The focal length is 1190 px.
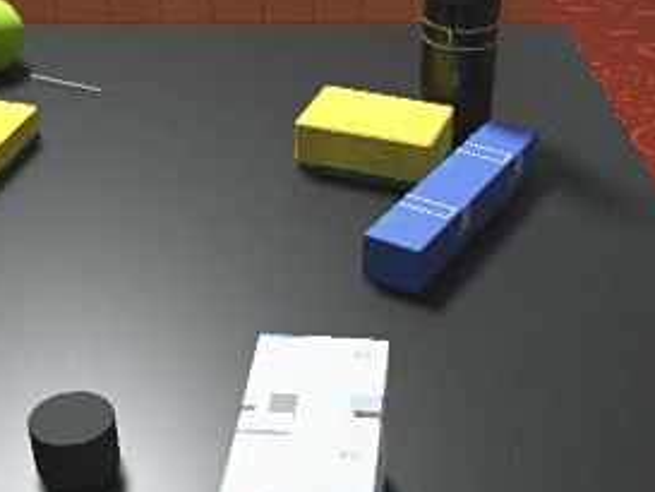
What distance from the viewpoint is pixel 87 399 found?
2.119 ft

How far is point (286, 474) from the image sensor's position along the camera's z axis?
511 mm

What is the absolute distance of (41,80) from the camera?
1.056 metres

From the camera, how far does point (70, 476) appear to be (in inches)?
24.66

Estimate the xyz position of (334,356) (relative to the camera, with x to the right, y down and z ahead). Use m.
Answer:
(0.004, 0.054, 0.581)

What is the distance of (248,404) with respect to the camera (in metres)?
0.551

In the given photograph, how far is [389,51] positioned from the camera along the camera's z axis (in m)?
1.121

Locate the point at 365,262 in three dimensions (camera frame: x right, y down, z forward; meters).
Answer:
(0.026, 0.011, 0.794)

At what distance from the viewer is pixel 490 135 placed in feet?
2.967

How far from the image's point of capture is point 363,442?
52.8 centimetres

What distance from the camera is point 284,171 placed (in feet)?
3.034
